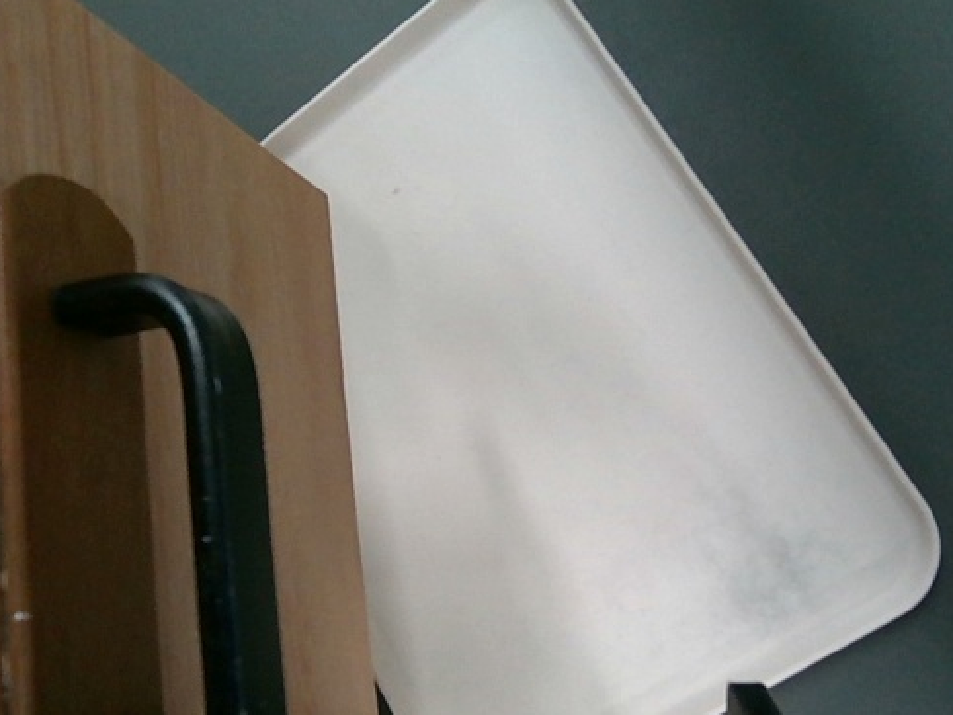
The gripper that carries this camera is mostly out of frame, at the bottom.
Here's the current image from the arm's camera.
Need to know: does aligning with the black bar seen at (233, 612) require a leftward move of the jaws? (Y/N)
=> Y.
